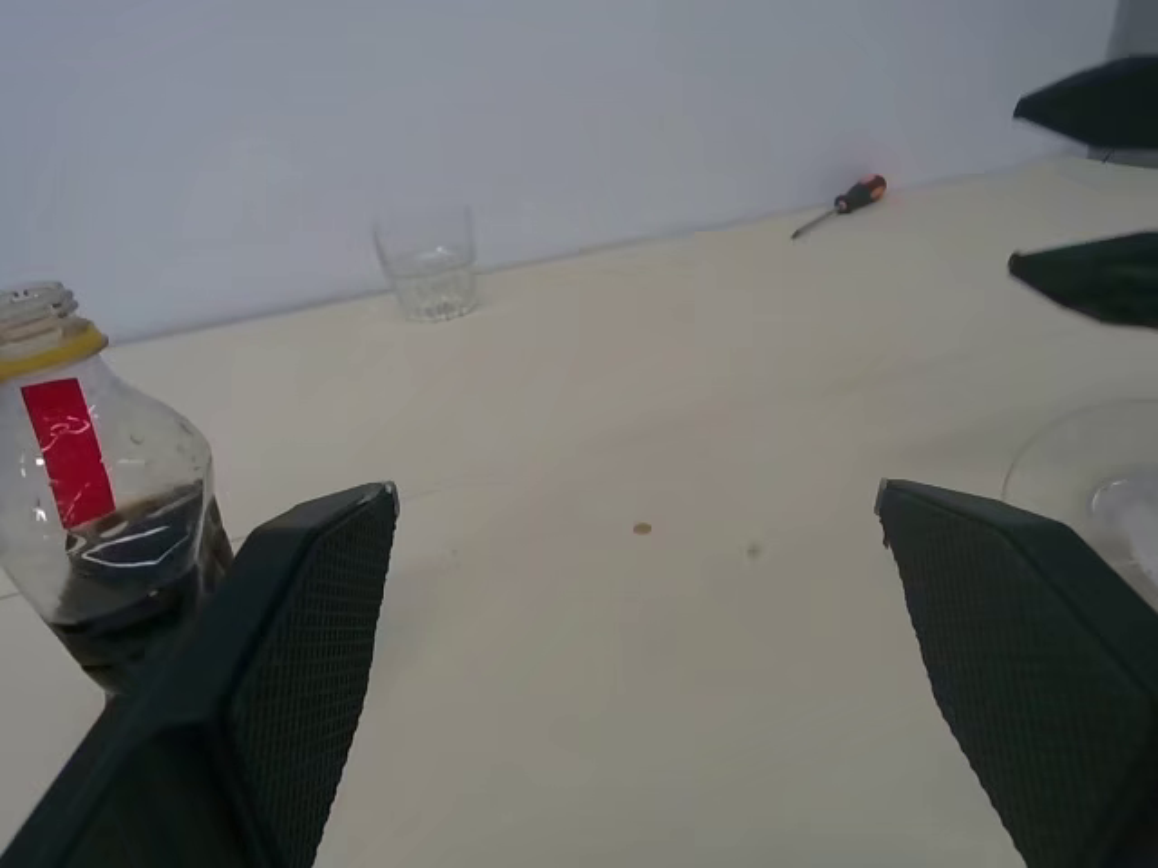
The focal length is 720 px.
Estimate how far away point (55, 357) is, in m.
0.17
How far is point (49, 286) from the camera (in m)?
0.18
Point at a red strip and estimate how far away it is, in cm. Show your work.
Location: (58, 411)
Edge pixels: (49, 383), (90, 518)
Span in pixels = √((90 - 49)² + (518 - 383)²) = 141 px
True span ≈ 3.5 cm
Depth = focal length · true span / span in pixels = 720 · 3.5 / 141 = 17.9 cm
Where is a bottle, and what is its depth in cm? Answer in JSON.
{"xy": [114, 543], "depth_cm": 18.0}
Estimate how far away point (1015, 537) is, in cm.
7.4
